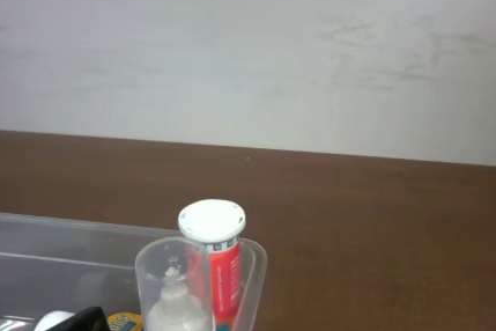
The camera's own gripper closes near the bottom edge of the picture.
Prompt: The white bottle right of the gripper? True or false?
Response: false

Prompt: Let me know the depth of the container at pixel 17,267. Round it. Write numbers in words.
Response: twenty-eight centimetres

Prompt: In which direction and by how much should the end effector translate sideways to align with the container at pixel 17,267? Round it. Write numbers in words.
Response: left: twenty centimetres

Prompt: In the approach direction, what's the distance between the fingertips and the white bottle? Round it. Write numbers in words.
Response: five centimetres

